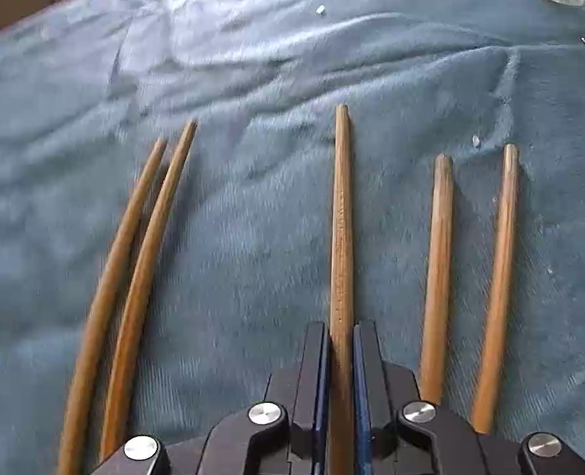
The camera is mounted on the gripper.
Estimate depth: point 169,110. Round it. Tell me briefly. Answer: 19 centimeters or so.
Check if point 320,446 is closer to camera than point 113,348. Answer: yes
How far is point 179,146 from me, looking through this camera? Round it. Tell me briefly. Answer: About 17 centimeters.
Find the depth of point 419,453. Round it. Tell me briefly. Answer: Roughly 7 centimeters.
